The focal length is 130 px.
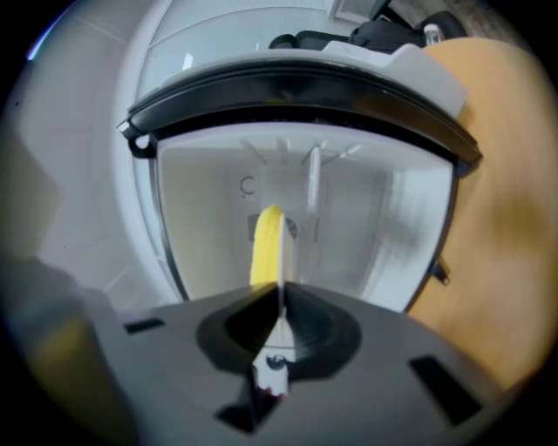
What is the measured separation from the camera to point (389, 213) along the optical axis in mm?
243

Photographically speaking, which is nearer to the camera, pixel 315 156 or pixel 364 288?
pixel 315 156

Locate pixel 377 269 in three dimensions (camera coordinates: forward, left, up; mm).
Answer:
(270, -240, -123)

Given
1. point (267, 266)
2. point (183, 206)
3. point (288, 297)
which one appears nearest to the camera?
point (288, 297)

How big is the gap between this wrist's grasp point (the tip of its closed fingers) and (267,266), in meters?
0.03

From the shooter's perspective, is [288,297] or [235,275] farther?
[235,275]

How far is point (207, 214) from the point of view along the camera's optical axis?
22.8cm

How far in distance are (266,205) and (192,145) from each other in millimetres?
232

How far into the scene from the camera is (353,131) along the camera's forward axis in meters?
0.10

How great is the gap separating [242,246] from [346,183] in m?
0.33

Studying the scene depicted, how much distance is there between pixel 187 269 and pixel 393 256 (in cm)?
38.9

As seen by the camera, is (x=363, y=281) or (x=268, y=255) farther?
(x=363, y=281)

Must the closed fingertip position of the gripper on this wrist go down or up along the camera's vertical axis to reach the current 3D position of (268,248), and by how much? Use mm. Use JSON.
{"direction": "up", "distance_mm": 21}

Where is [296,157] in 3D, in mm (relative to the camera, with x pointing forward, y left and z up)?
(199, -26, 101)

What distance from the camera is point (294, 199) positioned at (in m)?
0.33

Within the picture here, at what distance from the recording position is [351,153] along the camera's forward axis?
5.75 inches

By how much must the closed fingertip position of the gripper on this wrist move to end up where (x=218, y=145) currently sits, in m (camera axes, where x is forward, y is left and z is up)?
(0.020, 0.062, 0.135)

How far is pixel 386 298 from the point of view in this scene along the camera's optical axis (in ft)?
0.73

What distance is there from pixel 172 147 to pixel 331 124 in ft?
0.56

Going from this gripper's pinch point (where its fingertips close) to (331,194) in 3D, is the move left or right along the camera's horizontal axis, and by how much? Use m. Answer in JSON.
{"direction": "right", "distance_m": 0.135}

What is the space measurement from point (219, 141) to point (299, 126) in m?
0.08

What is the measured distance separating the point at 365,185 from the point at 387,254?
0.18m

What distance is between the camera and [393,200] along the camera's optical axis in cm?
22.7

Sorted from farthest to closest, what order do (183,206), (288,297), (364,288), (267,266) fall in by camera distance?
(364,288), (183,206), (267,266), (288,297)

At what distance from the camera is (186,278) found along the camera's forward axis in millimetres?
170

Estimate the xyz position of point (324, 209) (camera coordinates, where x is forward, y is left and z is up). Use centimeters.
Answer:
(32.7, -11.3, 2.7)

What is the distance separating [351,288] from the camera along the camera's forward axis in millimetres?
349
